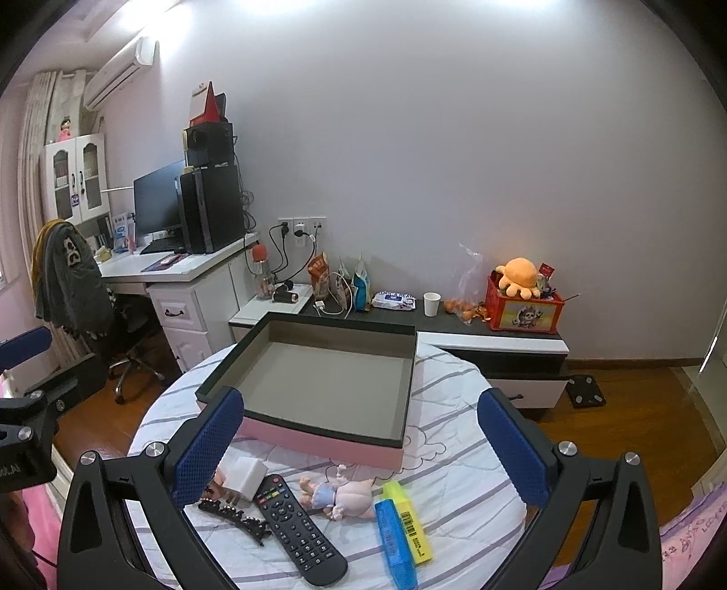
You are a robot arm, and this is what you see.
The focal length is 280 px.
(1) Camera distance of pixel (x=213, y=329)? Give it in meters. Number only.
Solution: 1.048
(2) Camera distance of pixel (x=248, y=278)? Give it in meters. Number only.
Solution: 1.278
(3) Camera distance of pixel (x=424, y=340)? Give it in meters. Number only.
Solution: 1.035
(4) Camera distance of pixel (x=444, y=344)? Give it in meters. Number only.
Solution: 1.013
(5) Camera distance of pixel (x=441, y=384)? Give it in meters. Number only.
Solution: 0.409
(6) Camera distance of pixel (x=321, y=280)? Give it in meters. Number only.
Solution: 1.283
